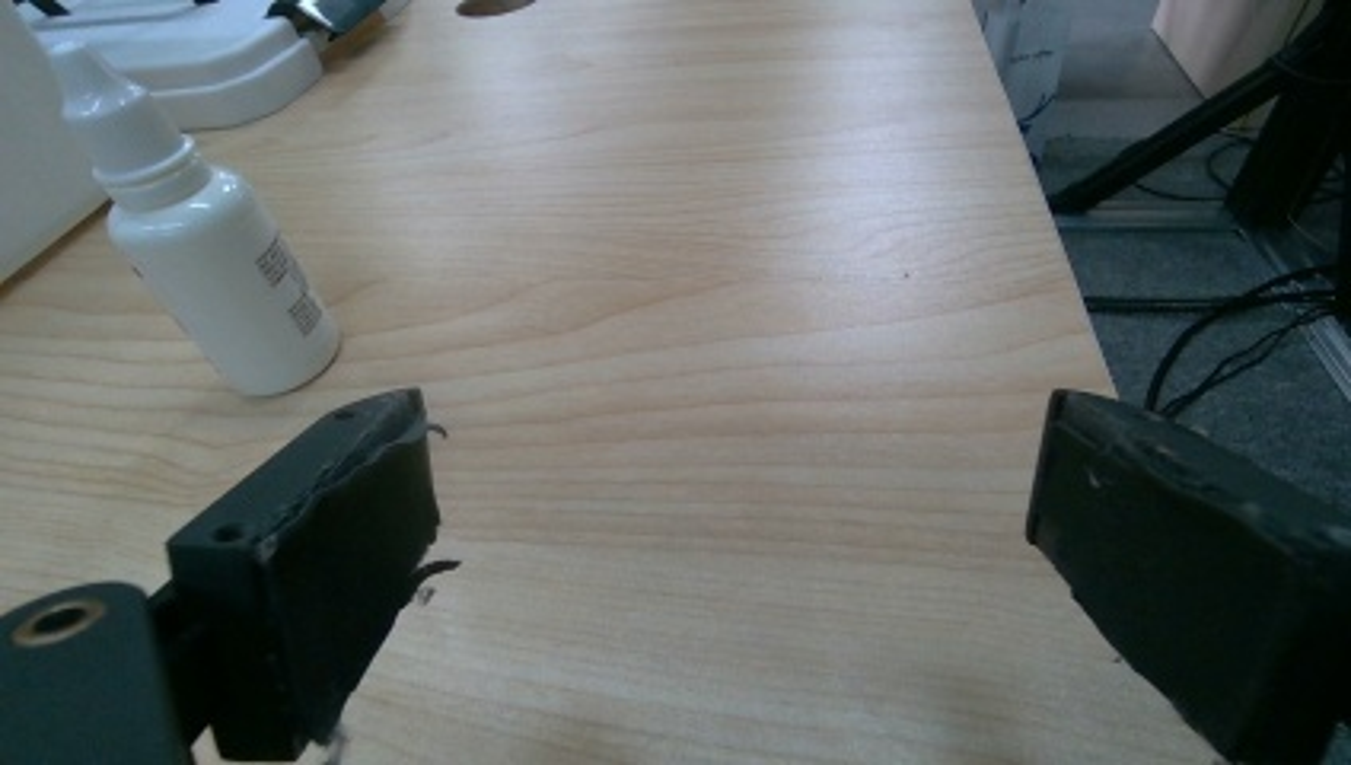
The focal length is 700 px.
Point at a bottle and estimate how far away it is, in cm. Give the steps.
Position in the image: (205, 253)
Edge pixels: (126, 256), (235, 172)
Apparent size = sqrt((235 - 126)^2 + (256 - 172)^2) = 138 px
True size: about 2.9 cm
Depth = focal length * true size / apparent size = 700 * 2.9 / 138 = 14.7 cm
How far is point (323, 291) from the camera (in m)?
0.212
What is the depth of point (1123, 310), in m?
1.109
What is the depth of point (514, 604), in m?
0.131
